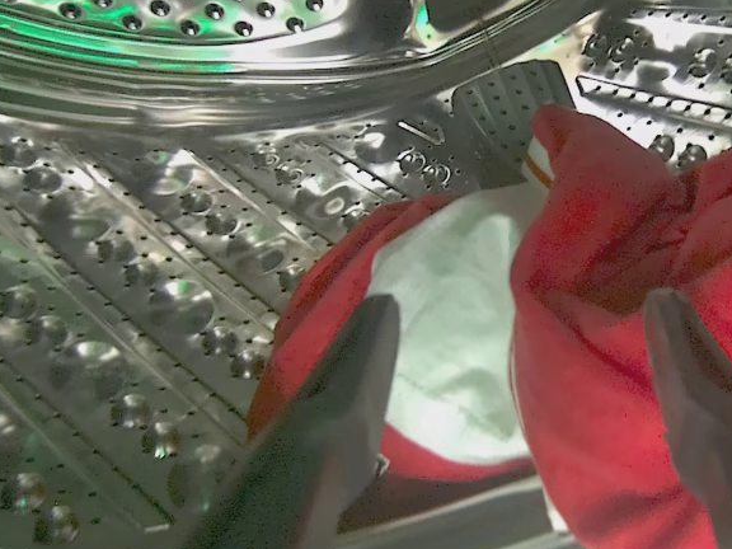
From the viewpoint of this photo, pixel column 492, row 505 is 157 mm away.
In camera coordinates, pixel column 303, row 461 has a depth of 82 mm.
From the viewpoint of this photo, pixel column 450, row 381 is 172 mm away.
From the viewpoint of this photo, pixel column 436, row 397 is 172 mm away.
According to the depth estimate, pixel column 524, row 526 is 150 mm from the camera.
